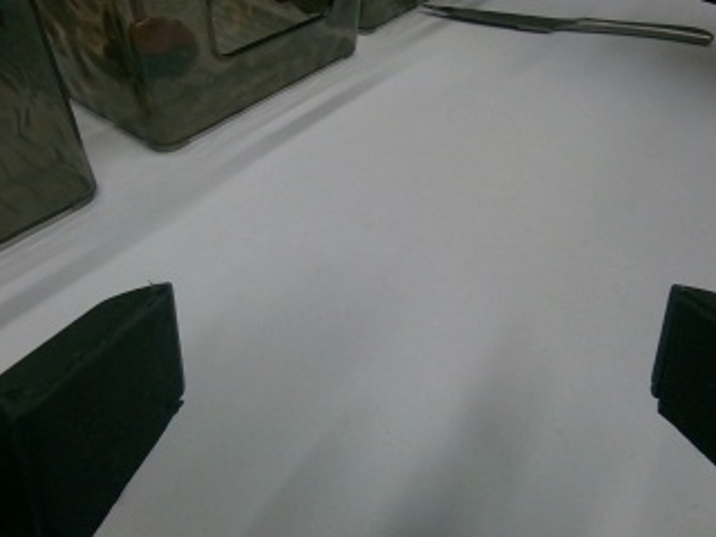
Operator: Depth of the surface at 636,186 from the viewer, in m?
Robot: It's about 0.239 m away.
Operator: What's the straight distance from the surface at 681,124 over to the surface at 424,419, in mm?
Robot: 262 mm
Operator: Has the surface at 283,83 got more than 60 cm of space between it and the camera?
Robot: No.
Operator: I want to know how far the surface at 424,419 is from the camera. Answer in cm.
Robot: Maybe 14.7 cm.
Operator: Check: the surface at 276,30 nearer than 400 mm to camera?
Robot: Yes.
